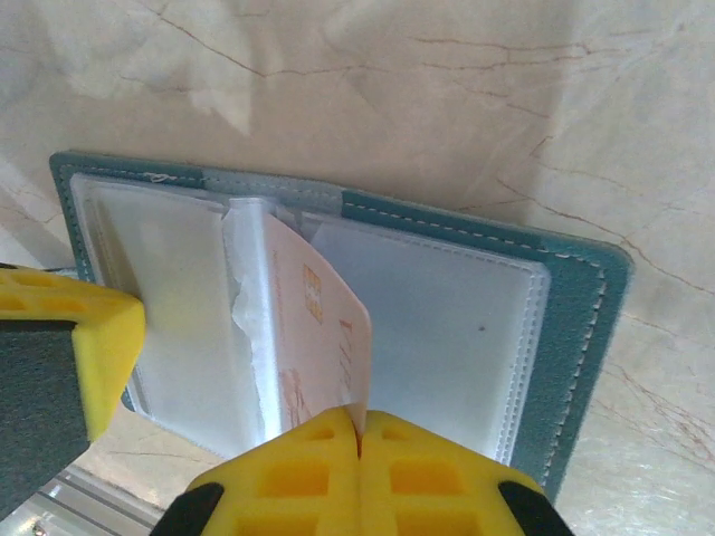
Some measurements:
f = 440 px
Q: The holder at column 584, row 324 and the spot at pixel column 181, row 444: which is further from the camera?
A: the spot at pixel column 181, row 444
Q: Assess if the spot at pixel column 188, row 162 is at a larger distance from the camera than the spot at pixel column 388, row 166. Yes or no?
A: yes
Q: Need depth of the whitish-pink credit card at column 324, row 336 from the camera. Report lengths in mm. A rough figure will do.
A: 98 mm
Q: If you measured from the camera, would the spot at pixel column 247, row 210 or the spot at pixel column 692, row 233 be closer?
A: the spot at pixel column 692, row 233
